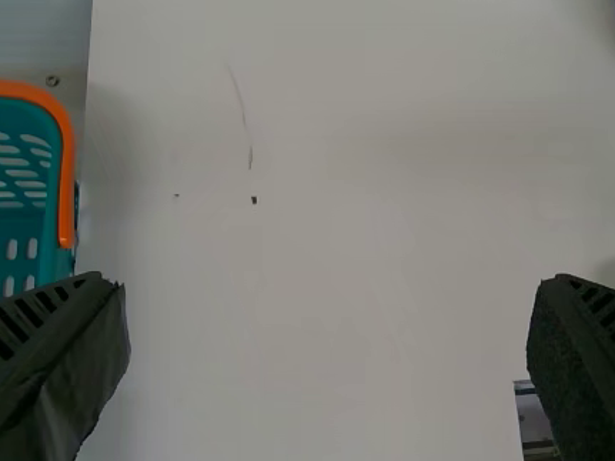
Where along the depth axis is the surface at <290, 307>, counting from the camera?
~0.413 m
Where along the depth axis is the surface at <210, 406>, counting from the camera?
~0.388 m
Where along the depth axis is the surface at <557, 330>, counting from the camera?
~0.095 m
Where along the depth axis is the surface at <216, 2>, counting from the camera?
~0.494 m
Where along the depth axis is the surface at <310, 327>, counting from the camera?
~0.408 m
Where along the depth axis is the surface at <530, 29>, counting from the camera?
~0.508 m
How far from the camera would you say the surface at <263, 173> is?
~0.446 m
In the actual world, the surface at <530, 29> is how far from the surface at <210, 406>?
~0.433 m
